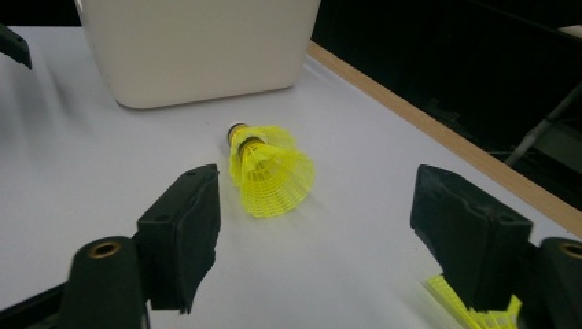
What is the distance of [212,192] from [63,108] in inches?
11.93

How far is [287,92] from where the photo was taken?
16.44 inches

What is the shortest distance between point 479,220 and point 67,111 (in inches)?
14.12

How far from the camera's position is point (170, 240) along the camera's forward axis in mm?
65

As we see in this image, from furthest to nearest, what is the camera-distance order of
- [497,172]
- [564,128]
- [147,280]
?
[564,128], [497,172], [147,280]

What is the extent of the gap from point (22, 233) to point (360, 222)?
0.25 metres

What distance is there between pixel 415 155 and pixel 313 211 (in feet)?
0.57

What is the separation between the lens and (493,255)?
0.07 meters

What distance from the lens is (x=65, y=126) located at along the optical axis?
0.927ft

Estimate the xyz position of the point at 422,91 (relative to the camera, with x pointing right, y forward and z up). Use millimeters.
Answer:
(679, 1536, 378)

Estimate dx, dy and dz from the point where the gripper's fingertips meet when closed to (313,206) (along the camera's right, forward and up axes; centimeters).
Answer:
(1.2, 16.0, -3.2)

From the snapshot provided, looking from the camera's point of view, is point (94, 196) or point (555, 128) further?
point (555, 128)

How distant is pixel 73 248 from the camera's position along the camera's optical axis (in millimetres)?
201

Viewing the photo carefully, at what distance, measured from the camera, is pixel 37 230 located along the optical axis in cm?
20.4

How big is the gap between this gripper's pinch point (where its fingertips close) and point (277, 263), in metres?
0.13

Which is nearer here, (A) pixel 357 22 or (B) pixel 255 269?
(B) pixel 255 269

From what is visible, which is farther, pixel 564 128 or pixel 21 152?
pixel 564 128

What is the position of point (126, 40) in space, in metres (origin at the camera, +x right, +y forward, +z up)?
(-0.146, 0.264, 0.111)

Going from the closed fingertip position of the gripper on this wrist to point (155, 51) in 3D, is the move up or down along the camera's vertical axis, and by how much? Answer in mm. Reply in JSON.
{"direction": "up", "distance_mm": 114}

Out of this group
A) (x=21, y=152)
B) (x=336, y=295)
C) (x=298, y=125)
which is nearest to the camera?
(x=336, y=295)

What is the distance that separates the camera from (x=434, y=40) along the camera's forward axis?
1311mm

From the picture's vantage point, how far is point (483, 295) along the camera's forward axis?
0.07m

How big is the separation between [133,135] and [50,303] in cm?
26.5

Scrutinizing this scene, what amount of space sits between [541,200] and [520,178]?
4.0 cm

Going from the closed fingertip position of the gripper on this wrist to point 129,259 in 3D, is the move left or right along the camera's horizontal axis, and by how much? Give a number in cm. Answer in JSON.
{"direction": "left", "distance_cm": 4.1}

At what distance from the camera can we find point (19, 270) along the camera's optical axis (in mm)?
185

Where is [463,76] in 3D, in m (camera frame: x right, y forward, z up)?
(0.852, 1.463, 0.436)
